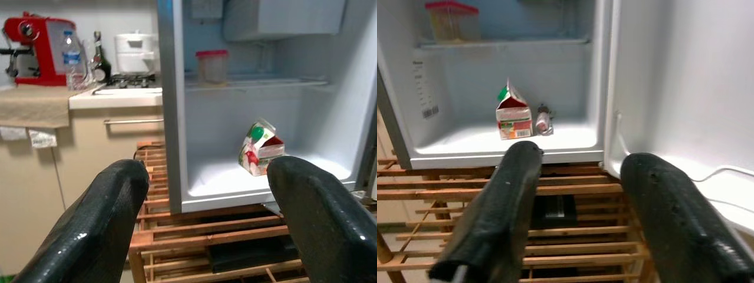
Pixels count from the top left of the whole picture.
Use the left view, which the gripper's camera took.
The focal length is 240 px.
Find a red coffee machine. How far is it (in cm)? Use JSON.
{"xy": [29, 44], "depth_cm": 93.8}
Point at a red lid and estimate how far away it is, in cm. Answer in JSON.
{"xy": [212, 53], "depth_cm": 47.3}
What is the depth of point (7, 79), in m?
1.12
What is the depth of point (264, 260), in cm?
57.2
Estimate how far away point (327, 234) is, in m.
0.06
